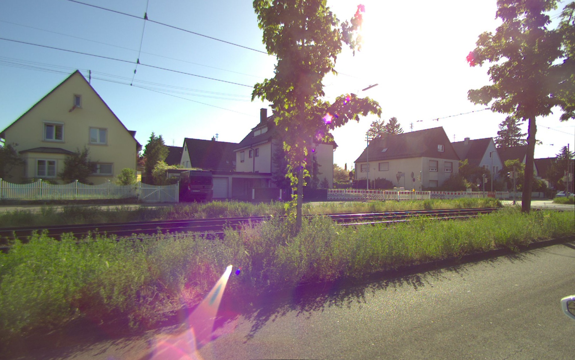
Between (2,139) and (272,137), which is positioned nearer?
(2,139)

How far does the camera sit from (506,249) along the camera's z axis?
6.93 m

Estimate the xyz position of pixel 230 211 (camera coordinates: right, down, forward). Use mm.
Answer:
(-2696, 1287, 13374)

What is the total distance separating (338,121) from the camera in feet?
19.0

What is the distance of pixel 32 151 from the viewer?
863 inches

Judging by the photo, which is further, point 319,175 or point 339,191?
point 319,175

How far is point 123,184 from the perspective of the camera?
2096 cm

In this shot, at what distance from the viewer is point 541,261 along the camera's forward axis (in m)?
5.95

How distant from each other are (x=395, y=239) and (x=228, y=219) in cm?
777

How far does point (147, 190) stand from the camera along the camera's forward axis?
21.7 meters

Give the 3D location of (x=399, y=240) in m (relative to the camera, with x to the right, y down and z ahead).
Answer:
(2.11, 1.07, 5.64)

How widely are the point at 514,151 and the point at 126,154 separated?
7640 centimetres

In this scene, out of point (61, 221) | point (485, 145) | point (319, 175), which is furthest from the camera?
point (485, 145)

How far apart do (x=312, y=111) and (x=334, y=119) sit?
0.57m

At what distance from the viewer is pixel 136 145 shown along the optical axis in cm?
2705

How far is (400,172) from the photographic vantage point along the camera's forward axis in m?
44.5

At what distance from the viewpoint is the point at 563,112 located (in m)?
16.1

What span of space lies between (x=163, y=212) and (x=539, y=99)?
15.0m

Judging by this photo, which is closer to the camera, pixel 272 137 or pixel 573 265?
pixel 573 265

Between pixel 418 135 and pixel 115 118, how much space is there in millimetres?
45581

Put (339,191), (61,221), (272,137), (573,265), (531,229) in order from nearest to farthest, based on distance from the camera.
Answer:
1. (573,265)
2. (531,229)
3. (61,221)
4. (339,191)
5. (272,137)

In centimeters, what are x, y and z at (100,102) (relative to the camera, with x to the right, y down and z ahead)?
(-1626, -659, 2529)

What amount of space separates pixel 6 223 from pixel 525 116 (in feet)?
58.8
